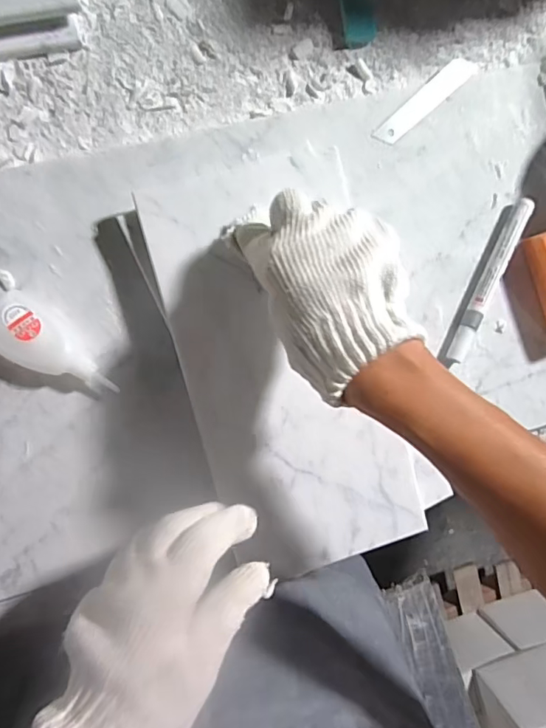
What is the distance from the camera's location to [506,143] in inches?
16.87

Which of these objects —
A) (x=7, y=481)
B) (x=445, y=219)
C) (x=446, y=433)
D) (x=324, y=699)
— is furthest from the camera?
(x=445, y=219)

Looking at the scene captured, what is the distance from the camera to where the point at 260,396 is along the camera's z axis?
0.371 m

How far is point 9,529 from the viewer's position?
382 mm

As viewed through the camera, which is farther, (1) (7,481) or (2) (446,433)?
(1) (7,481)

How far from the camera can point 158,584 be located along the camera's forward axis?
0.270 metres

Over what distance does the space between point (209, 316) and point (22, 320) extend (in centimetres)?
13.0

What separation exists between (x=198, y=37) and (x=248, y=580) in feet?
1.286

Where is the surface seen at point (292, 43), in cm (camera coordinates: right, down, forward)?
(1.6, -25.4, 40.3)

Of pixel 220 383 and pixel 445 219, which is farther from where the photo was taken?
pixel 445 219

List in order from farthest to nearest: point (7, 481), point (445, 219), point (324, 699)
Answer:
1. point (445, 219)
2. point (7, 481)
3. point (324, 699)

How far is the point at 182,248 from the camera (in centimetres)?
35.8

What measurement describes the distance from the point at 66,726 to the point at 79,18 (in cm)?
45.0

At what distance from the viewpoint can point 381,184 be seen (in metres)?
0.409

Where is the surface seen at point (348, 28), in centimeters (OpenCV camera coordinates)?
(6.0, -26.8, 40.5)

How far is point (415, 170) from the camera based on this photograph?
0.417m

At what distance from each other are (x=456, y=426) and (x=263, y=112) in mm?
288

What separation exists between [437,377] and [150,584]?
0.621ft

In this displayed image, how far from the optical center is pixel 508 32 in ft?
1.425

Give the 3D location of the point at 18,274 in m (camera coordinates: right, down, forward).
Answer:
(-0.186, -0.065, 0.371)

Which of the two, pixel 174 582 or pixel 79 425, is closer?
pixel 174 582

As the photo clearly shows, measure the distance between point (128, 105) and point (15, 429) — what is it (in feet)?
0.847

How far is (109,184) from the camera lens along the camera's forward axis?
37.5 cm
